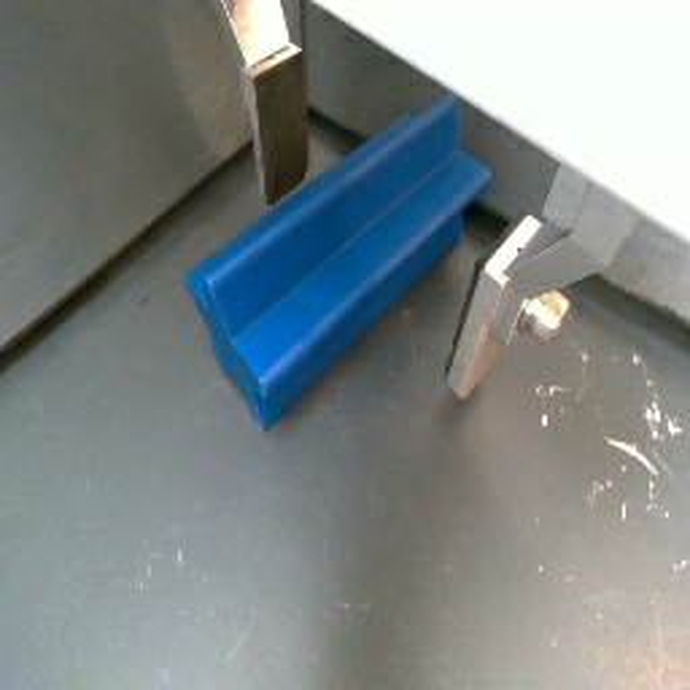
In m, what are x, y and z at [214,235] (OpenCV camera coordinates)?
(-0.052, -0.036, 0.178)

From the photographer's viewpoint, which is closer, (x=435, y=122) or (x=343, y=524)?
(x=343, y=524)

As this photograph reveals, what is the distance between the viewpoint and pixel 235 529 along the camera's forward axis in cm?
12.0

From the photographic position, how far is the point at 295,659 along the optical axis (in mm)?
104

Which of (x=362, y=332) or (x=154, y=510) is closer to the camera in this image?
(x=154, y=510)

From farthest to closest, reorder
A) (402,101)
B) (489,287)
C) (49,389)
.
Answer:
(402,101), (49,389), (489,287)

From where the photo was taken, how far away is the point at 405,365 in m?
0.14

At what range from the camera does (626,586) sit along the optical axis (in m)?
0.11

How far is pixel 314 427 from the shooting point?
0.14m

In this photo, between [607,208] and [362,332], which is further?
[362,332]

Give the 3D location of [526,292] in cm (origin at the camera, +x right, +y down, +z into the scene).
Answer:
(4.8, -1.0, 10.5)

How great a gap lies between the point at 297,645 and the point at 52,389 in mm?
105

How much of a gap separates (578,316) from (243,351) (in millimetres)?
121

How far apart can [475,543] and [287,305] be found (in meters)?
0.07

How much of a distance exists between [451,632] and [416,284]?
9.2cm

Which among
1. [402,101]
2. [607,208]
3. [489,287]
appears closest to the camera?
[607,208]

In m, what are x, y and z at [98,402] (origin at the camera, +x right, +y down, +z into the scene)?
(-0.080, 0.014, 0.140)

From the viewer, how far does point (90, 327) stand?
156mm

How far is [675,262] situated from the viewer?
139 millimetres

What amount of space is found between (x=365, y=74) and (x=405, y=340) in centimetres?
10.3

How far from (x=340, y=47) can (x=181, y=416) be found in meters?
0.15

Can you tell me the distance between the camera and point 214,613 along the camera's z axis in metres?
0.11

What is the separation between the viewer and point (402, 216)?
13.8 centimetres
